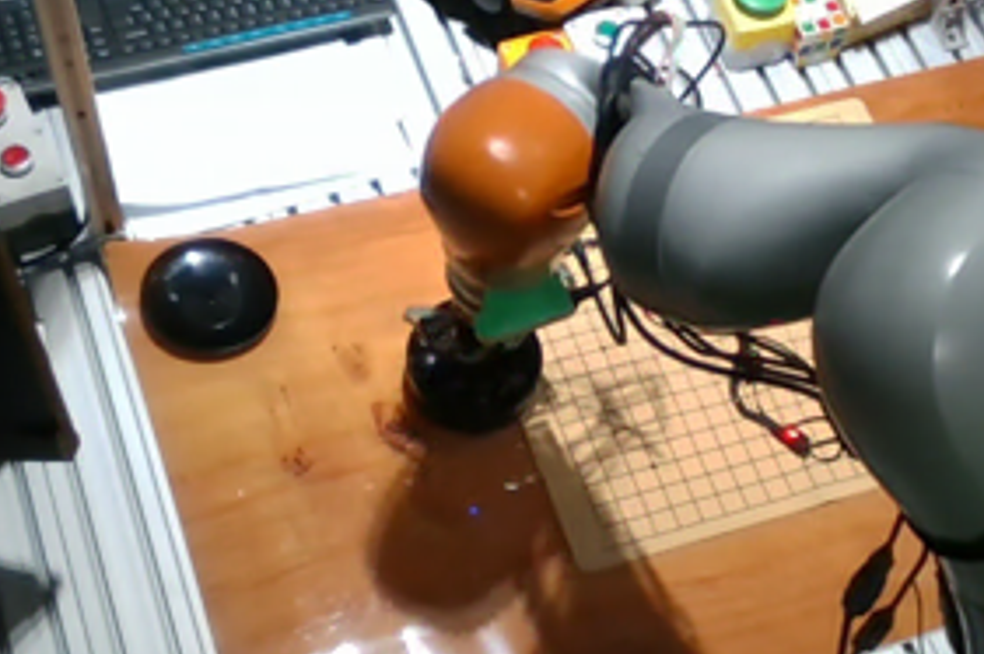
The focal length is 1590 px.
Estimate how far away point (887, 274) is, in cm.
80.8
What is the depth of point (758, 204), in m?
0.924
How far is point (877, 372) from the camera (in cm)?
80.3
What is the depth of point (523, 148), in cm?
106.2
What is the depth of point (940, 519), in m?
0.865
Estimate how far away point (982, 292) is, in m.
0.789
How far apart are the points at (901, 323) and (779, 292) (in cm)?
15.9
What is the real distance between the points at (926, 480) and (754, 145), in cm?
23.6
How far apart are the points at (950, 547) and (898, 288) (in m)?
0.172
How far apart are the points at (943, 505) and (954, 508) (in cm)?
0.6
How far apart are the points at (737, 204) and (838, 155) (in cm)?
6.4
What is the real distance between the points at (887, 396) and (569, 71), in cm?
42.5
